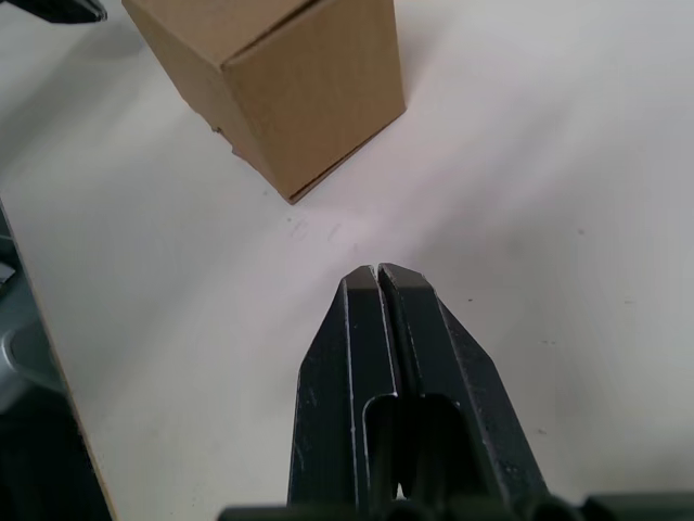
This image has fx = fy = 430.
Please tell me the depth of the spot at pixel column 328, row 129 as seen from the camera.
Maybe 16.3 cm.
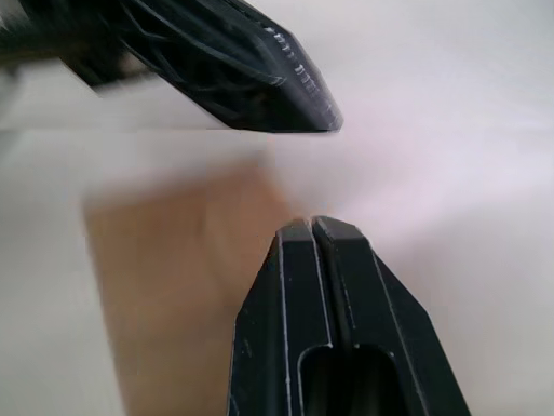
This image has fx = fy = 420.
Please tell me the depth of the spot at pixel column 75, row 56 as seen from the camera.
Maybe 12.5 cm.
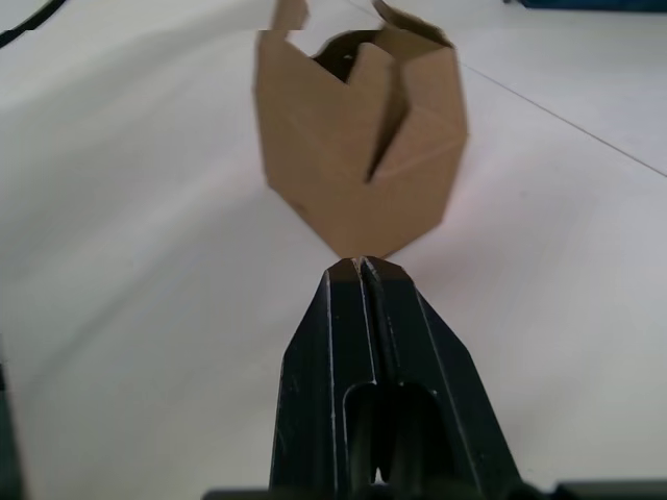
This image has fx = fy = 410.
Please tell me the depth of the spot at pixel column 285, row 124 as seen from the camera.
Maybe 20.7 cm.
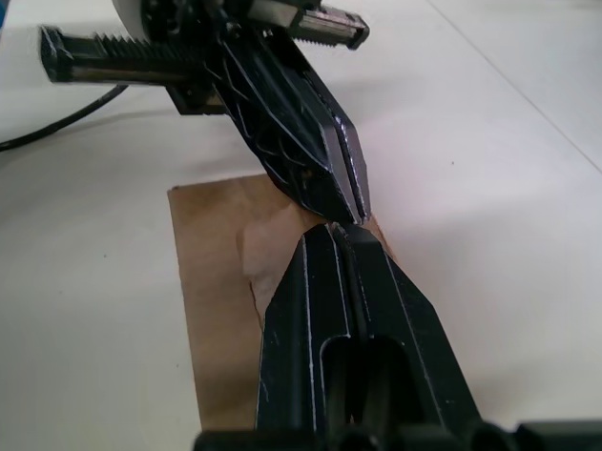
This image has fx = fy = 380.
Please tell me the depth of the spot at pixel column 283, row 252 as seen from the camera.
Maybe 11.2 cm.
